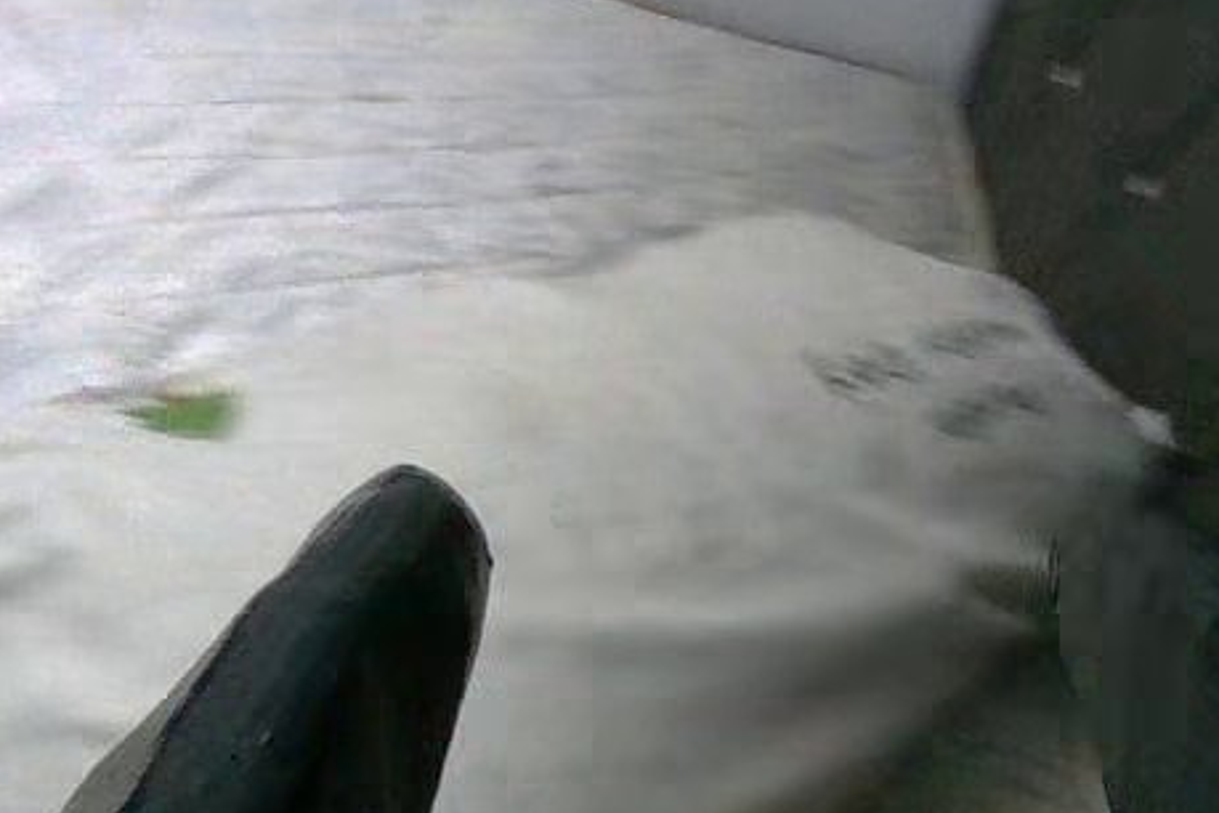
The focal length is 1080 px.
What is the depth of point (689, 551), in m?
0.385
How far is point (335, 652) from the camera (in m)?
0.070
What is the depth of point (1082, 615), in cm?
10.2
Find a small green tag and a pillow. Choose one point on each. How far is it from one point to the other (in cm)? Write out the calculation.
Small green tag: at (203, 418), depth ~ 40.6 cm
Pillow: at (774, 458), depth ~ 42.7 cm
Difference across the image ~ 21.7 cm
Depth difference = 42.7 - 40.6 = 2.1 cm
Total distance = sqrt(difference across the image**2 + depth difference**2) = sqrt(21.7**2 + 2.1**2) = 21.8 cm
